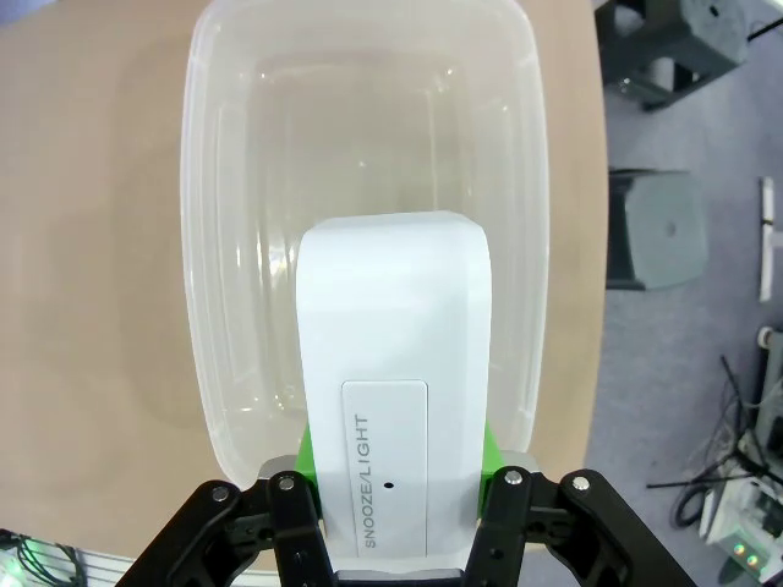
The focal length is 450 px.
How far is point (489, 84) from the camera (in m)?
0.285
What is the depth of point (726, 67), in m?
0.828
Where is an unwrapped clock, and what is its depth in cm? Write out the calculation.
Location: (392, 355)
Edges: (305, 392), (486, 392)
Apparent size = 486 − 305 = 181 px
True size ≈ 4.3 cm
Distance from the camera = focal length × true size / apparent size = 450 × 4.3 / 181 = 10.7 cm
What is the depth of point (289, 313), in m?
0.351
